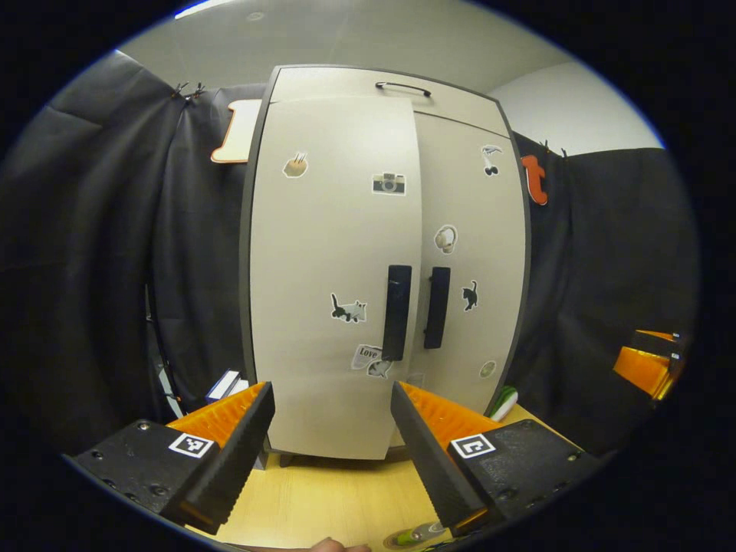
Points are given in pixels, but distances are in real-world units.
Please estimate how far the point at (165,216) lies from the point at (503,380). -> 1015 millimeters
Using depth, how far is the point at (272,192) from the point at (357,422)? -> 430 millimeters
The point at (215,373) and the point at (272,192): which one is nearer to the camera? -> the point at (272,192)
